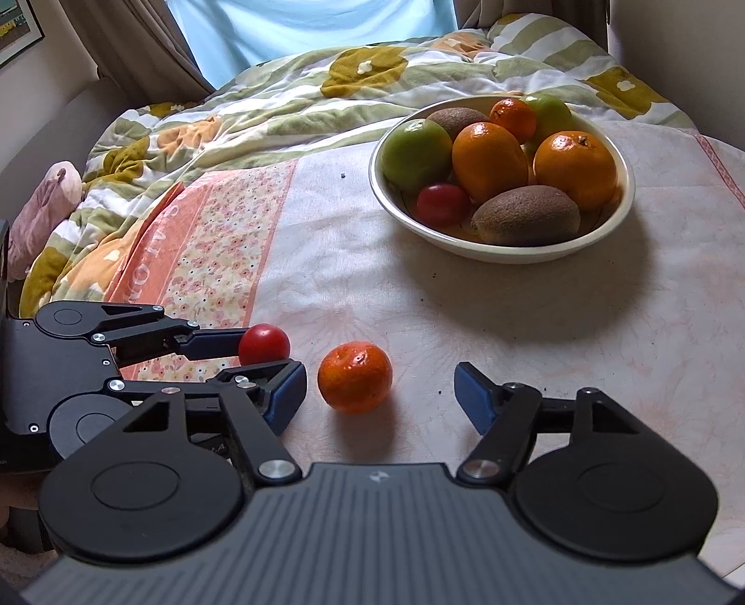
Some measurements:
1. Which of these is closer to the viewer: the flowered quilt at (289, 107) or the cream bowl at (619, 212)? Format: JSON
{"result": "cream bowl"}
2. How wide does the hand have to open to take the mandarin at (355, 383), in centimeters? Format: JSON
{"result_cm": 3.9}
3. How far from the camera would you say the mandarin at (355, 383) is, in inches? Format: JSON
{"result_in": 6.5}
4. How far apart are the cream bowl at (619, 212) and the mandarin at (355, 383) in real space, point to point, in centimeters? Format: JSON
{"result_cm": 18.8}
